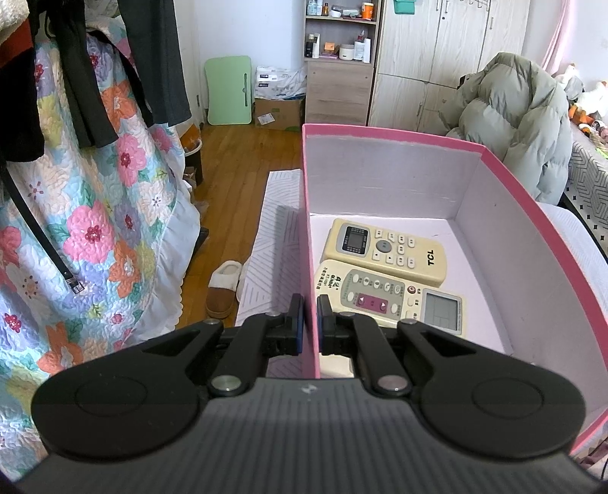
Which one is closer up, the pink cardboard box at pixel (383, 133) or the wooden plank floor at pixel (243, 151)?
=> pink cardboard box
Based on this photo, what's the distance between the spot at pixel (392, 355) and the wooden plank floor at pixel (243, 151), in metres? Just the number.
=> 1.953
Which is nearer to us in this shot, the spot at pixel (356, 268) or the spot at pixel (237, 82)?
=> spot at pixel (356, 268)
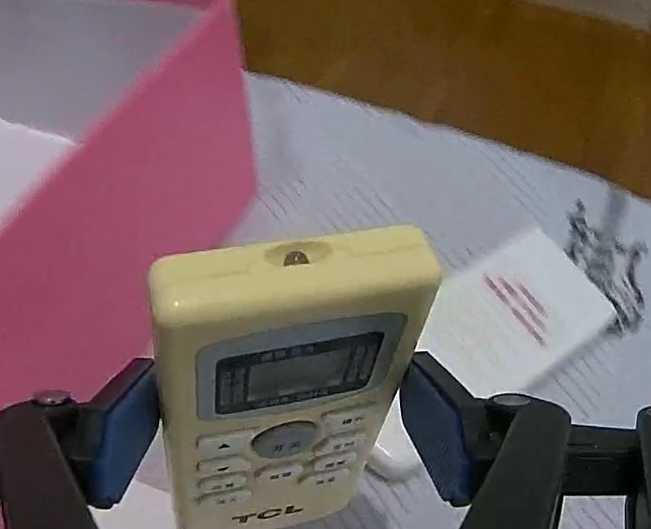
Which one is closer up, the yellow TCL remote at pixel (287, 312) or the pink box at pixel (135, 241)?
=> yellow TCL remote
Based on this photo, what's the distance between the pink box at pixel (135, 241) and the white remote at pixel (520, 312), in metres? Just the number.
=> 0.151
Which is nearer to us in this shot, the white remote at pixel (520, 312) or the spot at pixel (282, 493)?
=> spot at pixel (282, 493)
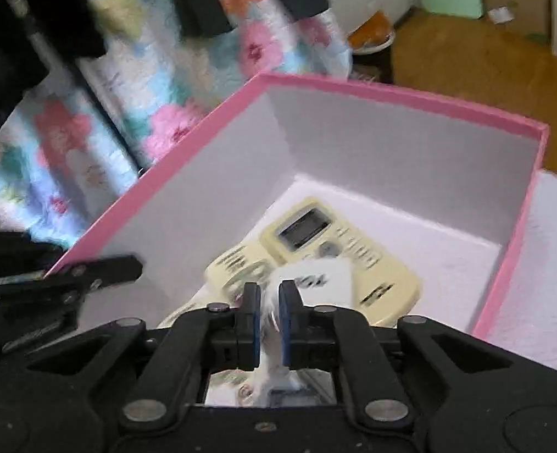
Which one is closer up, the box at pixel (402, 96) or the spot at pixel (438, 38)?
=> box at pixel (402, 96)
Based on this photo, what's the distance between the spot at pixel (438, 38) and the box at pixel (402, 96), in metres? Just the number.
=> 1.970
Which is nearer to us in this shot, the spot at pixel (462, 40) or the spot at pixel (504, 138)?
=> spot at pixel (504, 138)
